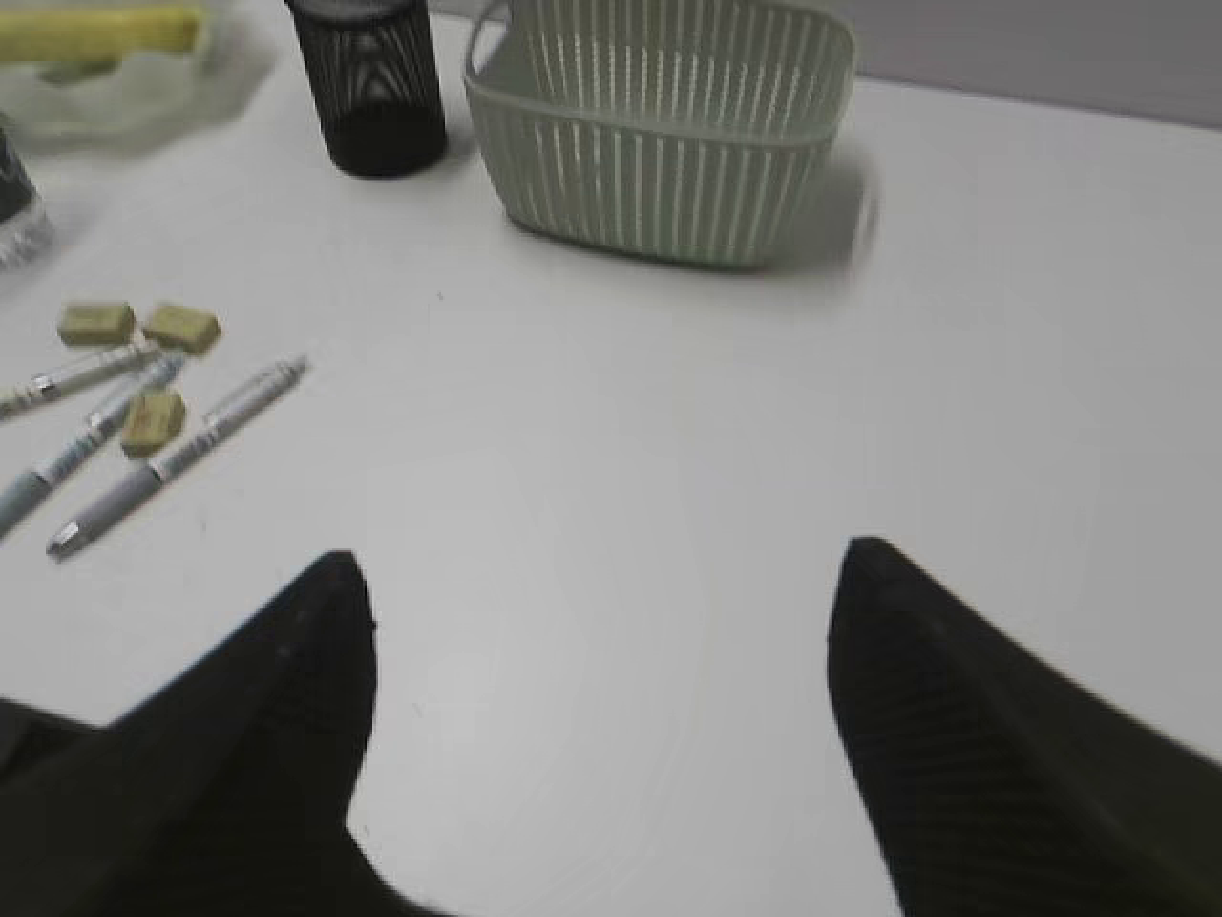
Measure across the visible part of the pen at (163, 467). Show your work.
Physical span ≈ 14.5 cm
Edge pixels: (50, 555), (304, 359)
Span in the image = √((304 − 50)² + (555 − 359)²) = 321 px
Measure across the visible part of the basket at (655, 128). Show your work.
Physical span ≈ 18.8 cm
Edge pixels: (478, 133), (835, 133)
Span in the image = 835 − 478 = 357 px
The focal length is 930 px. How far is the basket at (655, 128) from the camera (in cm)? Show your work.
Distance = focal length × physical span ÷ span in the image = 930 × 18.8 ÷ 357 = 49.0 cm
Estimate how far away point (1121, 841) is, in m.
0.062
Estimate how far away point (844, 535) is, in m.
0.411
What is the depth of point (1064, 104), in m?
0.629
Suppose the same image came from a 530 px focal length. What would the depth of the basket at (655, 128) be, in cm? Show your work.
Distance = focal length × physical span ÷ span in the image = 530 × 18.8 ÷ 357 = 27.9 cm
